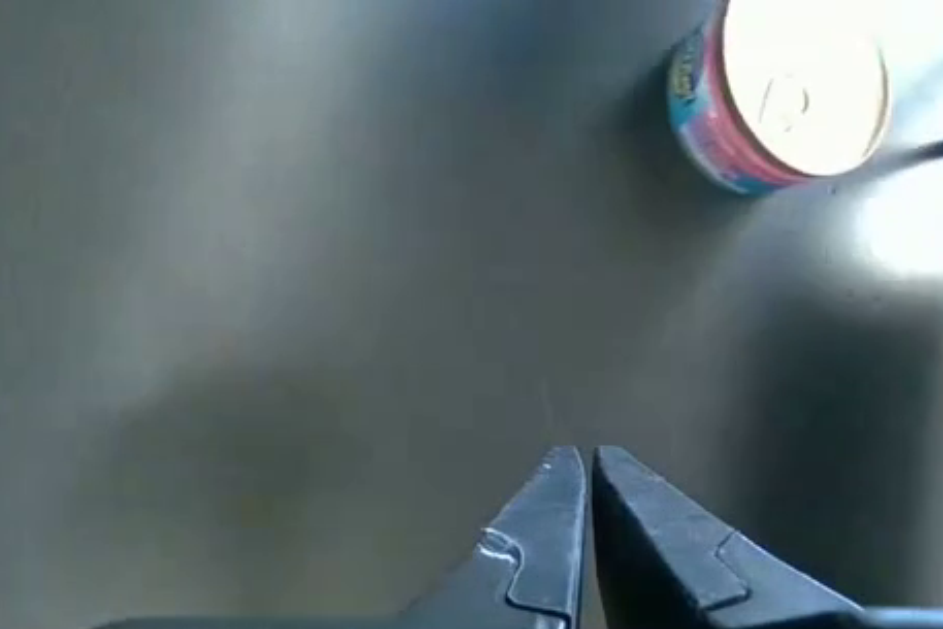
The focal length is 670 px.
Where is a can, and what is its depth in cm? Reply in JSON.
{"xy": [778, 83], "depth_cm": 25.5}
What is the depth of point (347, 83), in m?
0.231
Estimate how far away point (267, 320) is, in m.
0.217
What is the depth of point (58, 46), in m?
0.197
